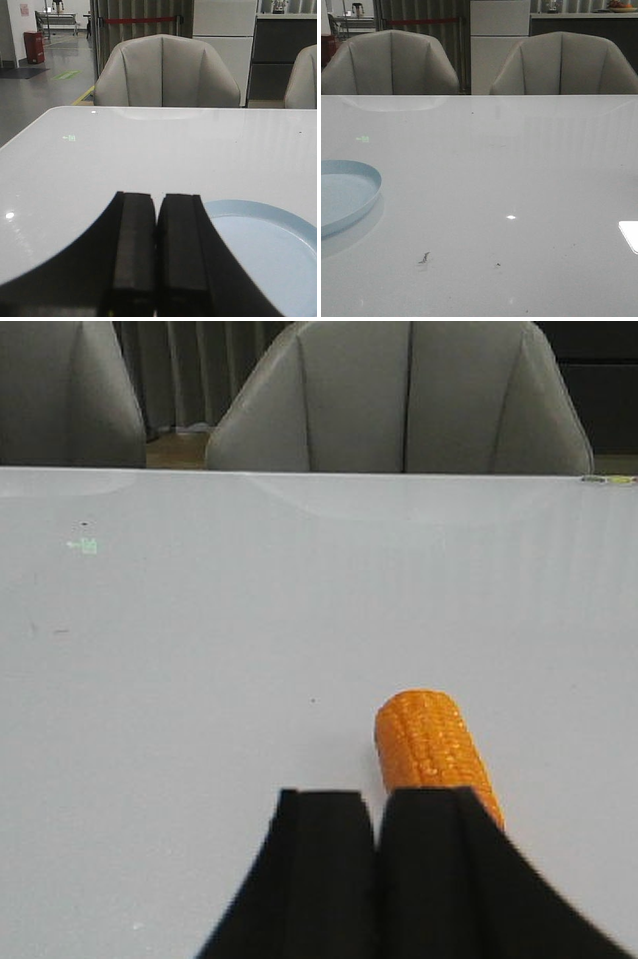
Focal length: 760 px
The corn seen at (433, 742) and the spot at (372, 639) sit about 18.2cm from each other.
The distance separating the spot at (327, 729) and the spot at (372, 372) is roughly 68.2cm.
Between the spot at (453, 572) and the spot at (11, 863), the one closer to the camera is the spot at (11, 863).
